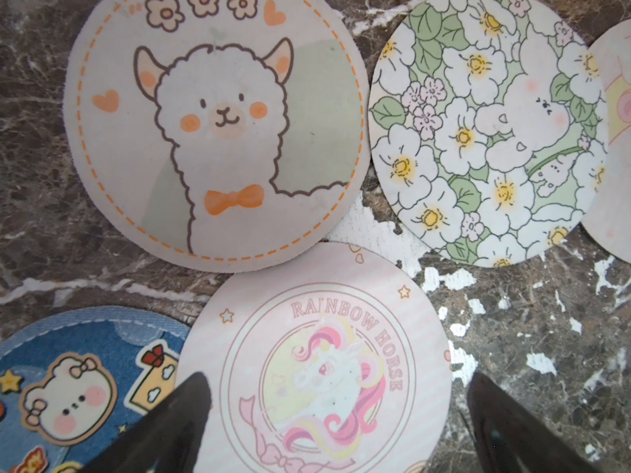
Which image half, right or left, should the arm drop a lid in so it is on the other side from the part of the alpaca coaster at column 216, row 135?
right
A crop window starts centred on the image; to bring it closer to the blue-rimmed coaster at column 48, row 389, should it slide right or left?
left
